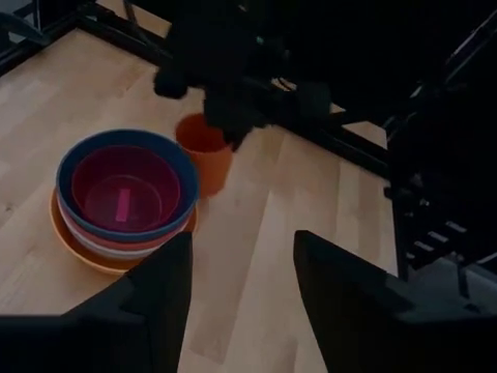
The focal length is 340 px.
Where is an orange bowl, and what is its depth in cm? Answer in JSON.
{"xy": [113, 267], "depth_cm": 34.3}
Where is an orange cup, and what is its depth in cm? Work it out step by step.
Pixel: (199, 138)
Endpoints: (191, 115), (222, 188)
Apparent size = √((222 - 191)² + (188 - 115)²) = 79 px
Real size ≈ 10.7 cm
Depth = focal length · real size / apparent size = 340 · 10.7 / 79 = 46.1 cm
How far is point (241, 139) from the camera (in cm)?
39.9
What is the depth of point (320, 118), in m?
0.332
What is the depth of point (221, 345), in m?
0.388
